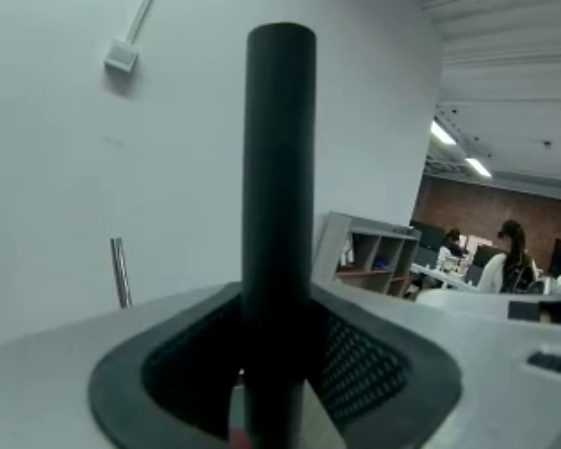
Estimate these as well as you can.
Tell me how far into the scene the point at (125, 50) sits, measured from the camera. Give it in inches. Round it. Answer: About 25 in.
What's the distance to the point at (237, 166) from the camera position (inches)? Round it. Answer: About 40 in.
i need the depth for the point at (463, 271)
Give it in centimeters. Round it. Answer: About 335 cm.
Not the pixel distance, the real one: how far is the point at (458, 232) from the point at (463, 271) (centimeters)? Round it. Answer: About 199 cm.
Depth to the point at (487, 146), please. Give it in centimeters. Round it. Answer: About 392 cm.
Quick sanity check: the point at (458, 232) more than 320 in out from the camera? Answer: No.
